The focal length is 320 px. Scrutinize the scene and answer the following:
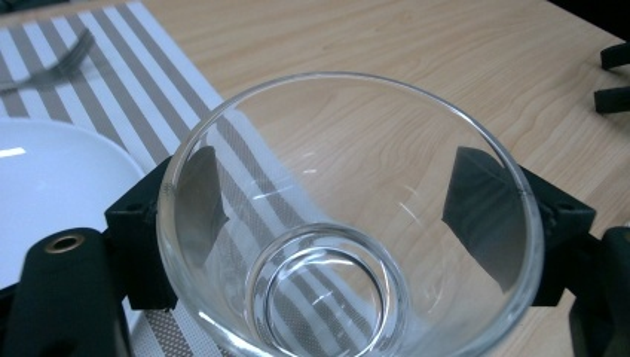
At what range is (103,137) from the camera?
0.211 metres

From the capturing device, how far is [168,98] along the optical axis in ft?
0.868

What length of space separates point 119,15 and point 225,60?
126mm

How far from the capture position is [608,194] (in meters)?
0.264

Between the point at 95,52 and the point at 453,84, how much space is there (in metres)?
0.339

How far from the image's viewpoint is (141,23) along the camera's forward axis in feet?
1.049

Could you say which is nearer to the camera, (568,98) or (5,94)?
(5,94)

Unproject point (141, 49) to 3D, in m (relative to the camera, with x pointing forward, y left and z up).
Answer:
(0.296, 0.160, 0.119)

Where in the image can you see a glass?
[349,223]

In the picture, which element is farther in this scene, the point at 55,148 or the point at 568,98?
the point at 568,98

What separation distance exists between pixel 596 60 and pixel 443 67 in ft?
0.700

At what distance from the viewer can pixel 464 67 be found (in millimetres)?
343

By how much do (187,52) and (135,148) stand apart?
0.388 feet

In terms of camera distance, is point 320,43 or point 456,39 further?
point 456,39

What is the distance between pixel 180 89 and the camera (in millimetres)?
272

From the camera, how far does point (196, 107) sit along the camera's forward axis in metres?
0.263

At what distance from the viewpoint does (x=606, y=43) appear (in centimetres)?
41.4

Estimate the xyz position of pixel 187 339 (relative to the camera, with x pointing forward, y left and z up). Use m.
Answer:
(0.168, 0.067, -0.084)
